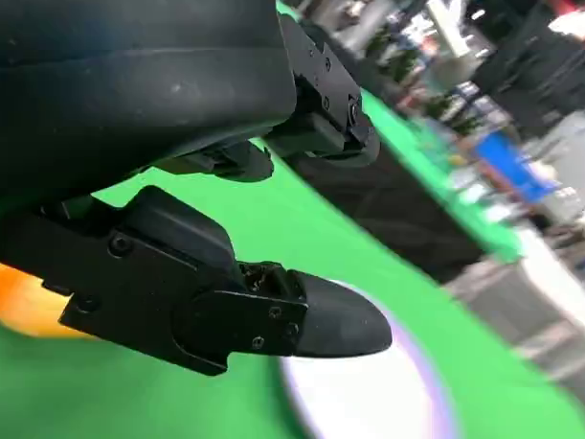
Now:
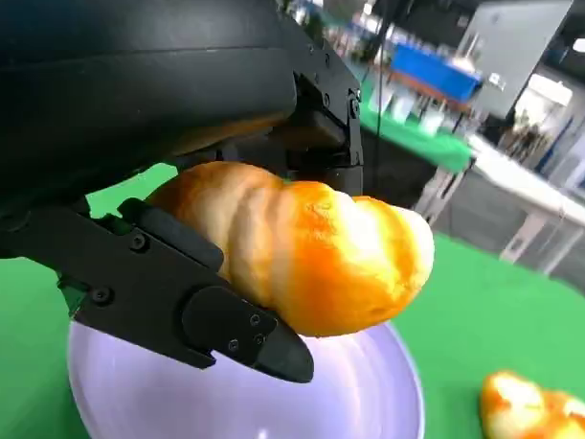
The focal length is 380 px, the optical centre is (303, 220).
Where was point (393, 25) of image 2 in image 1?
[486, 96]
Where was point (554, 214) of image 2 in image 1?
[578, 330]
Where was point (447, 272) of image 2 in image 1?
[475, 359]
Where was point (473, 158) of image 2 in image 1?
[521, 256]
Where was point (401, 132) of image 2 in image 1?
[465, 213]
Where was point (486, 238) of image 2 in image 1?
[507, 327]
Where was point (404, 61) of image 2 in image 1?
[489, 151]
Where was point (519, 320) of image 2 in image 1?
[520, 419]
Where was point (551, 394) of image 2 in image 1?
out of view
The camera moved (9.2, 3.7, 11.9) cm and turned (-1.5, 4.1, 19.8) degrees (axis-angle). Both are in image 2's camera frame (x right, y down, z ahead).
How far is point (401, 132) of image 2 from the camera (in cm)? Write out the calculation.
Same point in image 1: (465, 213)
Lens distortion: small
Without the rotation = (465, 213) rotated by (1.5, -4.1, -19.8) degrees = (421, 155)
Disparity in y = 155 - 132 = 23 px
Pixels from centre = 155 - 220 = -65 px
Depth = (focal length * move down - pixels from centre * move ahead) / disparity = (380 * 3.7 - (-65) * 11.9) / 23 = (1406 - (-773.5)) / 23 = 2179.5 / 23 = 94.8 cm
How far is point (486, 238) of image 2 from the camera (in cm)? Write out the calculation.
Same point in image 1: (507, 327)
Lens distortion: small
Without the rotation = (507, 327) rotated by (1.5, -4.1, -19.8) degrees = (494, 245)
Disparity in x = 494 - 486 = 8 px, too small to triangulate
Depth by eye ~ 129.5 cm
